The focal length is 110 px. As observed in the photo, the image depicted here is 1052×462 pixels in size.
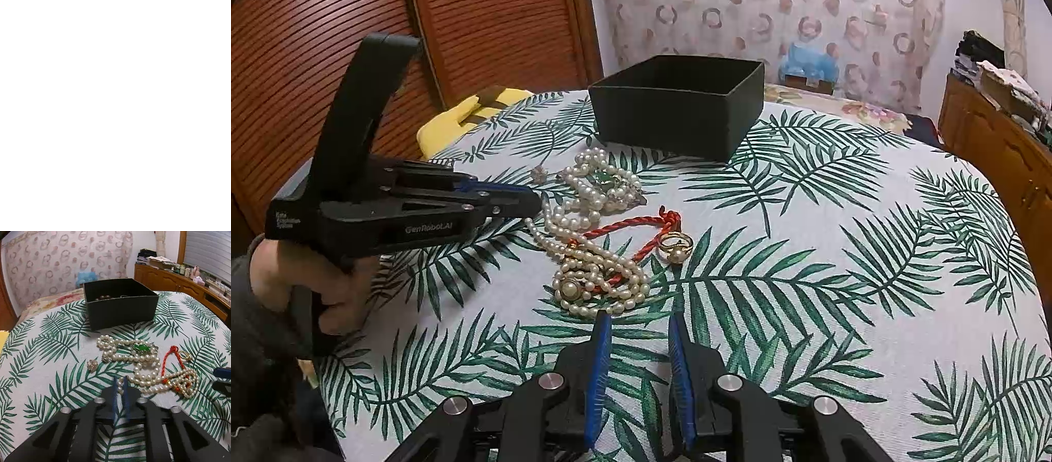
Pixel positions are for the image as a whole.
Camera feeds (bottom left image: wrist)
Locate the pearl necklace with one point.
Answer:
[143, 359]

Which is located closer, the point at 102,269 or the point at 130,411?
the point at 130,411

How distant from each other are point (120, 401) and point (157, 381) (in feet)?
0.17

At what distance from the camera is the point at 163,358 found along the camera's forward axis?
0.496ft

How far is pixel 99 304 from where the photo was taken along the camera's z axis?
15.6 centimetres

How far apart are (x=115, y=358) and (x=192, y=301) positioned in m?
0.40

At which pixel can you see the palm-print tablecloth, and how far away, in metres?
[49, 373], 0.136 metres

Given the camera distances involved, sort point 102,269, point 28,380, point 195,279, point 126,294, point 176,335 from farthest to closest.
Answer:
point 102,269 > point 195,279 > point 126,294 > point 176,335 > point 28,380

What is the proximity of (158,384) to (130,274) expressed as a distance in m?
2.36

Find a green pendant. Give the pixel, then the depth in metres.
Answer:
(141, 348), 0.148 metres

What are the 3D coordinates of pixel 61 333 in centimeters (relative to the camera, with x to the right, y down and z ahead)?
(-10.3, -2.5, 19.1)

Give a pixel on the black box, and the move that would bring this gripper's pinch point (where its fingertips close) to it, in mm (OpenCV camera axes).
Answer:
(120, 309), offset (3, -103, 45)

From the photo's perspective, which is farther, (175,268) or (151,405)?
(175,268)

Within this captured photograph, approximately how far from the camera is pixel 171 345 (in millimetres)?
169

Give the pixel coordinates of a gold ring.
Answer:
(185,355)

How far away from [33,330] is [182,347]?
31.9cm

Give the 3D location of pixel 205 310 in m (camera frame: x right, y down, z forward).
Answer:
(0.325, -0.138, 0.282)

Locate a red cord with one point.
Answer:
(167, 359)

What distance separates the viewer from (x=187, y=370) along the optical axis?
131 mm

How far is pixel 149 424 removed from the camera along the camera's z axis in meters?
0.05

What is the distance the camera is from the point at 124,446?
0.08m

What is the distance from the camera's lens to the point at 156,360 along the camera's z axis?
13.4cm

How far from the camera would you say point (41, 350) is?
16.4 cm
